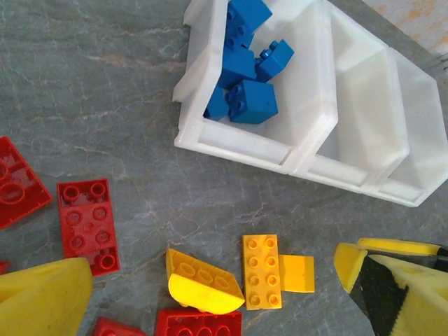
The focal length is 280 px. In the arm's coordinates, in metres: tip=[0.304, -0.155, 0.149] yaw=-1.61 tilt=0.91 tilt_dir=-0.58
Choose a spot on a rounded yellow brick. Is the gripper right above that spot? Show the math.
Rounded yellow brick: at (203, 283)
Where the gripper would land: (124, 260)
Error right in the image: about 0.047 m
Error up in the image: about -0.016 m
Image right, in the arm's axes = (cos(yaw), sin(yaw)) = (cos(-1.61), sin(-1.61)) = (-0.039, -0.999)
Image up, in the arm's axes = (-sin(yaw), cos(yaw)) = (0.999, -0.039)
Move = error right * image right + error up * image up = 0.047 * (-0.039, -0.999) + (-0.016) * (0.999, -0.039) = (-0.018, -0.046) m
Goal = tip + move = (0.304, -0.155) + (-0.018, -0.046) = (0.286, -0.201) m
Distance to move = sqrt((-0.018)^2 + (-0.046)^2) = 0.049 m
Lined up (within 0.02 m)? 0.049 >= 0.02, so no
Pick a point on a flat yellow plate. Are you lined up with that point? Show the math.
Flat yellow plate: at (261, 271)
Where the gripper would land: (124, 260)
Error right in the image: about 0.115 m
Error up in the image: about -0.012 m
Image right, in the arm's axes = (cos(yaw), sin(yaw)) = (cos(-1.61), sin(-1.61)) = (-0.039, -0.999)
Image up, in the arm's axes = (-sin(yaw), cos(yaw)) = (0.999, -0.039)
Move = error right * image right + error up * image up = 0.115 * (-0.039, -0.999) + (-0.012) * (0.999, -0.039) = (-0.016, -0.114) m
Goal = tip + move = (0.304, -0.155) + (-0.016, -0.114) = (0.288, -0.269) m
Distance to move = sqrt((-0.016)^2 + (-0.114)^2) = 0.115 m
Lined up (within 0.02 m)? 0.115 >= 0.02, so no
